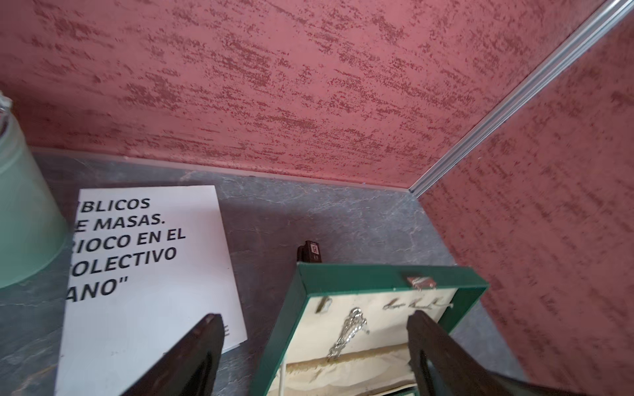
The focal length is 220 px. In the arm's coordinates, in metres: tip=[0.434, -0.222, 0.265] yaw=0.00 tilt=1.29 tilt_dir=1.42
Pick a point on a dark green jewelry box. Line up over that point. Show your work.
Dark green jewelry box: pixel (375, 289)
Going straight down, the gripper lands at: (214, 390)
Error right in the image ≈ 0.078 m
Error up in the image ≈ 0.045 m
Image right, in the arm's axes = (cos(yaw), sin(yaw)) = (cos(0.00), sin(0.00)) = (1.000, 0.000)
Image up, in the arm's axes = (-sin(yaw), cos(yaw)) = (0.000, 1.000)
Move = error right × image right + error up × image up = 0.078 × (1.000, 0.000) + 0.045 × (0.000, 1.000) = (0.078, 0.045) m
New position = tip + move = (0.434, -0.222) + (0.078, 0.045) = (0.512, -0.177) m
Distance to move = √(0.078² + 0.045²) = 0.090 m
Lined up before moving (within 0.02 m)? 0.090 ≥ 0.02, so no
